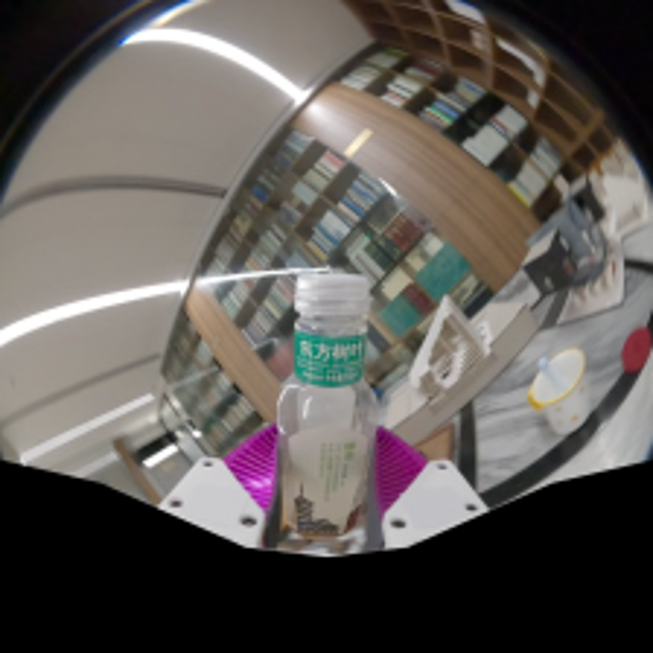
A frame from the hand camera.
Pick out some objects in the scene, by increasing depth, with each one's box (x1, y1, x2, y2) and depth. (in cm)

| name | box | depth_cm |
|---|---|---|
| wooden bookshelf | [294, 85, 539, 292] | 164.9 |
| book | [417, 242, 472, 303] | 190.5 |
| book | [405, 233, 443, 274] | 196.1 |
| book | [399, 283, 434, 318] | 206.3 |
| book | [379, 268, 414, 300] | 209.7 |
| book | [379, 294, 423, 338] | 215.3 |
| book | [303, 169, 329, 192] | 218.6 |
| book | [367, 321, 391, 353] | 229.0 |
| book | [289, 181, 318, 213] | 229.2 |
| book | [277, 201, 300, 227] | 240.6 |
| wooden bookshelf | [187, 134, 452, 423] | 286.0 |

